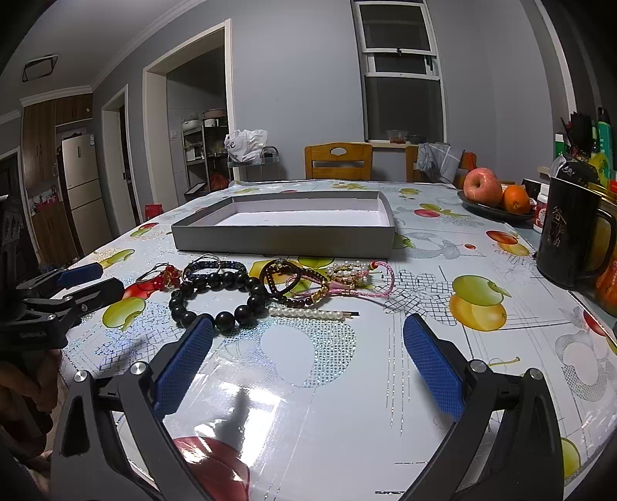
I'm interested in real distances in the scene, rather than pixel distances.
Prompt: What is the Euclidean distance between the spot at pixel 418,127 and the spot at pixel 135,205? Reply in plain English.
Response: roughly 354.9 centimeters

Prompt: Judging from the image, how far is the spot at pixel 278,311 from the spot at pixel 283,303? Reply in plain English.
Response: ~1.3 centimeters

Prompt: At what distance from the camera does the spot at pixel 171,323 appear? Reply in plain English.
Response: I'd say 16.9 centimeters.

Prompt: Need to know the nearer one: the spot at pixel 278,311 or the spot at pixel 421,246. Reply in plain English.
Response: The spot at pixel 278,311, by the look of it.

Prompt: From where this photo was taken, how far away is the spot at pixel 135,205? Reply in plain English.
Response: It's about 276.9 centimeters away.

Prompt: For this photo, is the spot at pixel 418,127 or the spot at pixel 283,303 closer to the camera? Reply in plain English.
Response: The nearer one is the spot at pixel 283,303.

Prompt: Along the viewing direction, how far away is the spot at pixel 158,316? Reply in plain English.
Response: 17.7 centimeters.

